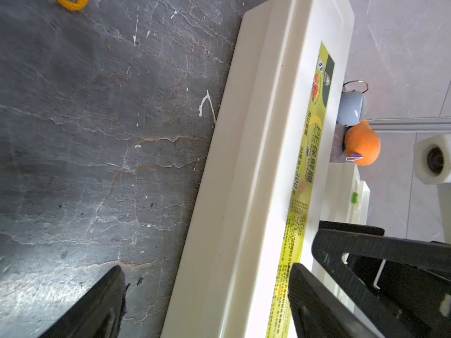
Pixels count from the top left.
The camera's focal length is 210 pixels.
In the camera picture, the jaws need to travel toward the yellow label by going down.
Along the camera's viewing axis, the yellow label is 15.5 cm out.
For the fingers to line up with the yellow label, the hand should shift 5.4 cm to the right.
